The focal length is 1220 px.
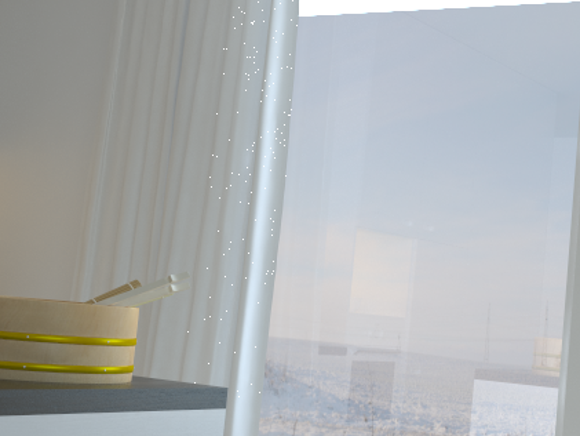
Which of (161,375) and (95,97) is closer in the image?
(161,375)

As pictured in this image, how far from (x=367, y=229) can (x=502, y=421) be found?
69cm

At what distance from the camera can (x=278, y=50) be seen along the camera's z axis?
143 inches

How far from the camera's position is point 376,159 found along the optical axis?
3.56m

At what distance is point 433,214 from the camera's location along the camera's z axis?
11.3ft

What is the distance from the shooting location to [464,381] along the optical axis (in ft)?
10.9

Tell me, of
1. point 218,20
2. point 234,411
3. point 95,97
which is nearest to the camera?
point 234,411

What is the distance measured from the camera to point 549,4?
10.8 feet

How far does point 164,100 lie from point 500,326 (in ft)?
4.24

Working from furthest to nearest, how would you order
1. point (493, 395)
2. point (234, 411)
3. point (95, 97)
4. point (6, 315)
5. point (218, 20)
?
point (95, 97), point (218, 20), point (234, 411), point (493, 395), point (6, 315)

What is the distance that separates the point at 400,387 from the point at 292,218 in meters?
0.63

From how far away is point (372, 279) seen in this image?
3.52 metres

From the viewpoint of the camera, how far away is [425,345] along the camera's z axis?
3.40 metres

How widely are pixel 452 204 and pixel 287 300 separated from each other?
24.2 inches

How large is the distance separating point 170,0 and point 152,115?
0.36 meters

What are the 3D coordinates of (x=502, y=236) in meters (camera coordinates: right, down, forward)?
(0.58, 0.05, 3.30)

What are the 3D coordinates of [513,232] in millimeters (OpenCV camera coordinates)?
(607, 40, 3280)

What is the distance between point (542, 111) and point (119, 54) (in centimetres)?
144

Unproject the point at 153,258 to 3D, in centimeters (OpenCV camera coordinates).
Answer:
(-41, 12, 377)

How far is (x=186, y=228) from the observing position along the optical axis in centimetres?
369

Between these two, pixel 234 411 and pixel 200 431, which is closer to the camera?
pixel 200 431

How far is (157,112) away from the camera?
152 inches

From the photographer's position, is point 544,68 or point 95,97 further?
point 95,97
